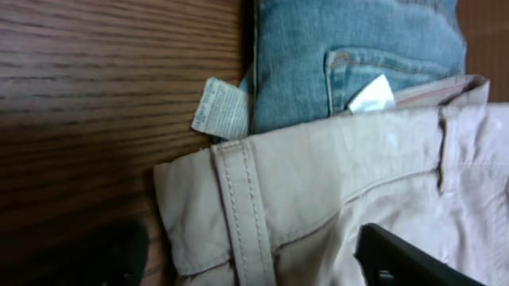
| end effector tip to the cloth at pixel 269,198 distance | 1.8 cm. |
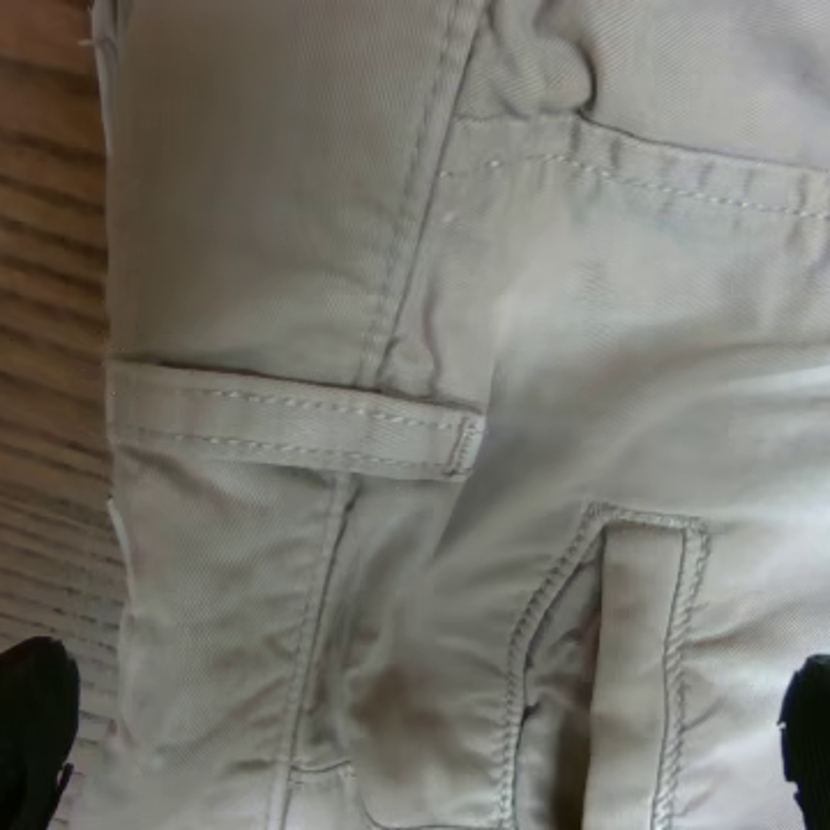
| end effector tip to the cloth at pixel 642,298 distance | 7.2 cm. |
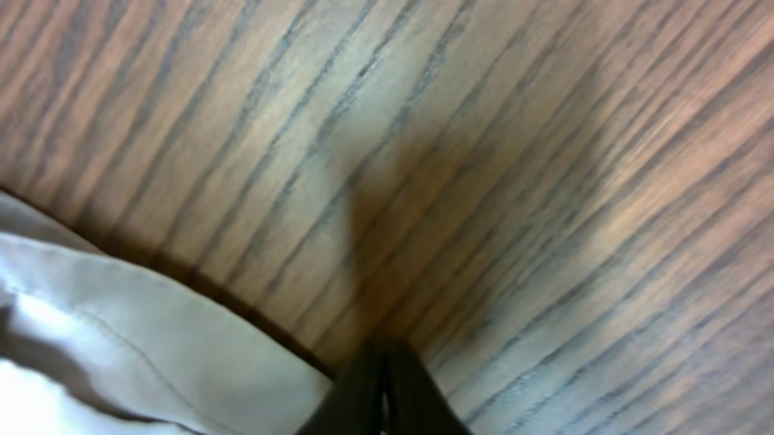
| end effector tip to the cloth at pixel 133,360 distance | 6.1 cm. |
